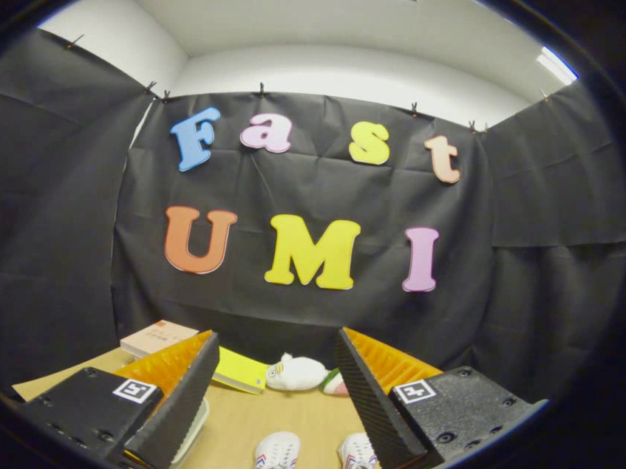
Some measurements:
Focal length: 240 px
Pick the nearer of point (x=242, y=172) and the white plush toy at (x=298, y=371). The white plush toy at (x=298, y=371) is nearer the lens.
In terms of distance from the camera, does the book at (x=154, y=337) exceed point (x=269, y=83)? no
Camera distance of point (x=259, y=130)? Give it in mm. That's 862 millimetres.
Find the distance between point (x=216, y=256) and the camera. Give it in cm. Its depth is about 82.5 centimetres.
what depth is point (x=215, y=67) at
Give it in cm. It's roughly 96.8 centimetres from the lens.
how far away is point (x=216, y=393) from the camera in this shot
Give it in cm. It's 48.0 centimetres away.
